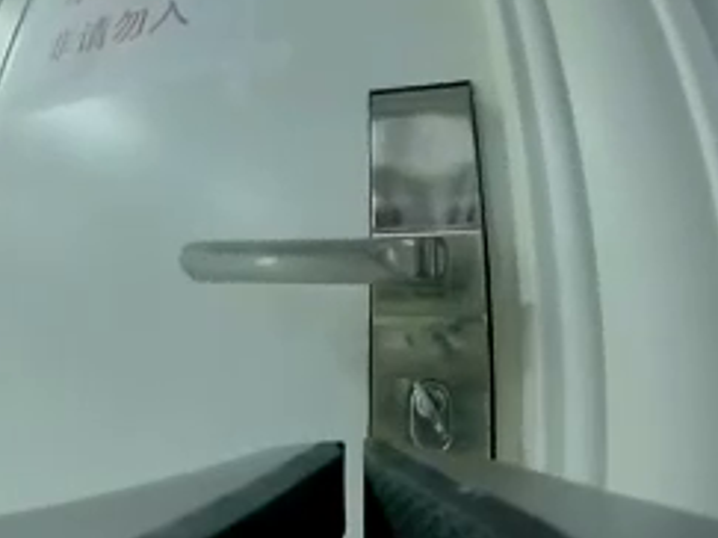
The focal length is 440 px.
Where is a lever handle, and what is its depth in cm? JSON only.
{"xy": [359, 261], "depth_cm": 20.6}
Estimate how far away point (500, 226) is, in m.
0.256
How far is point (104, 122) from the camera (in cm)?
35.8
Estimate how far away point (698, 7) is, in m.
0.230
